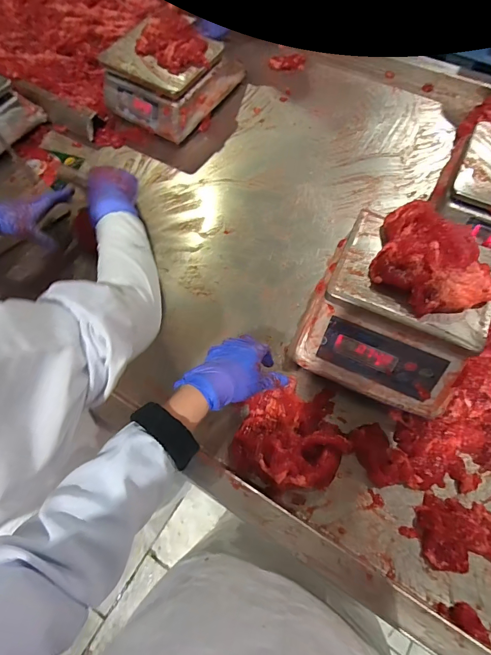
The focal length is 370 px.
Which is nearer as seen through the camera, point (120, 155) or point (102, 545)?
point (102, 545)

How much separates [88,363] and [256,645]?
0.840 feet

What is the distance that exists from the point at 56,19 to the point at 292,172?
75.0cm

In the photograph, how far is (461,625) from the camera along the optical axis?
0.449 meters

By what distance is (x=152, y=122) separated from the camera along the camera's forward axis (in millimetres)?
825

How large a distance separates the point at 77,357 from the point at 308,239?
518 millimetres

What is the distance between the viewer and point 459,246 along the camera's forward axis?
0.467 m

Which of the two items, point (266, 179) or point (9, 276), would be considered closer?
point (9, 276)

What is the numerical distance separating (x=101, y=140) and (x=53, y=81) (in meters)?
0.199

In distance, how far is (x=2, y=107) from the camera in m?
0.773

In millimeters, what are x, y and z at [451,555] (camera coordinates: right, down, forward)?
(269, 297, 484)

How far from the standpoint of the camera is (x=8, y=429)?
29.3cm

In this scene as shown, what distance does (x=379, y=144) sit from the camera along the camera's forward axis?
0.814 metres

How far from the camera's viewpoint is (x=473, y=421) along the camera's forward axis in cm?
55.3

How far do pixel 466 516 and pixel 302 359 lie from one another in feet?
0.978

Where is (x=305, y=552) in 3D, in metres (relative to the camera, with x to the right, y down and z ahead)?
(0.076, 0.284, 0.467)

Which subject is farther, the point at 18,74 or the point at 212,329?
the point at 18,74

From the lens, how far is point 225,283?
693 millimetres

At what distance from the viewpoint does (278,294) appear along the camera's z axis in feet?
2.229

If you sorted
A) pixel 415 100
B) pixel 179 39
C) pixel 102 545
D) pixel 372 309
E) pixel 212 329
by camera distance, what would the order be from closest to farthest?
pixel 102 545, pixel 372 309, pixel 212 329, pixel 179 39, pixel 415 100

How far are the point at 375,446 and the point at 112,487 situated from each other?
0.373 metres

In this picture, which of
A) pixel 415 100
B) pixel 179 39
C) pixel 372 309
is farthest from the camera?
pixel 415 100

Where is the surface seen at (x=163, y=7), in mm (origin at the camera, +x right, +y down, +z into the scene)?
(-223, -874, 1012)
